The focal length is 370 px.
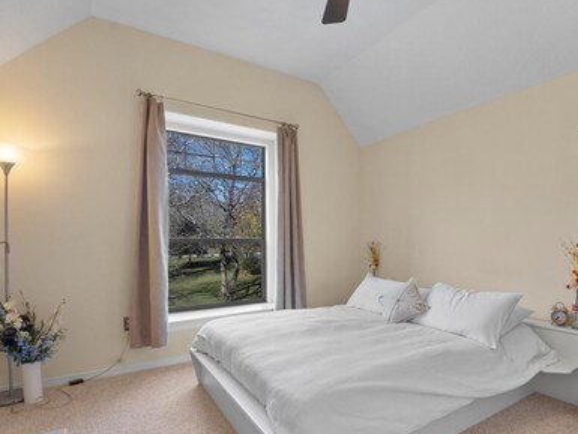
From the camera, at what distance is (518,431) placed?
2.06 m

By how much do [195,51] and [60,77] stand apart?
1185 mm

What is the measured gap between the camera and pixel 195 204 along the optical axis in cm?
428

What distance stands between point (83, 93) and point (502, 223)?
12.4 feet

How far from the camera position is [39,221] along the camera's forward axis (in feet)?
10.7

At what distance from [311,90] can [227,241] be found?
2042 mm

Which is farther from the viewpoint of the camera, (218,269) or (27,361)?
(218,269)

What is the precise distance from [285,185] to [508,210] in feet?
7.45

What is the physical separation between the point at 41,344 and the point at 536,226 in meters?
3.93

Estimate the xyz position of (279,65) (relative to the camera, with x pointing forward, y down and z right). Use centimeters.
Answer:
(418, -162, -5)

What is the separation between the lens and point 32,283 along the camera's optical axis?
3.23 m

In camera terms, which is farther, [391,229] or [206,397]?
[391,229]

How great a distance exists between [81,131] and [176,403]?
93.2 inches

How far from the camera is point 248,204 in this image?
4.50m

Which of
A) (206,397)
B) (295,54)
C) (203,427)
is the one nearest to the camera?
(203,427)

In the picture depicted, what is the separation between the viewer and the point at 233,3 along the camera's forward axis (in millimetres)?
3180

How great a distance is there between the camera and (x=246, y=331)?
271 centimetres

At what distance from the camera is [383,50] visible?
3.61m

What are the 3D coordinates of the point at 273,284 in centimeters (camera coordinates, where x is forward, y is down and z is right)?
(436, 80, -14)

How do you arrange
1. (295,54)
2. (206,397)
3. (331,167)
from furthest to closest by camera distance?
(331,167), (295,54), (206,397)

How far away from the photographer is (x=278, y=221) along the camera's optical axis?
4.22m

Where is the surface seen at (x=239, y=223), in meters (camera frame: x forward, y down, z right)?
(4.46, 0.09, -0.53)

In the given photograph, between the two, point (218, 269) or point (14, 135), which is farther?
point (218, 269)
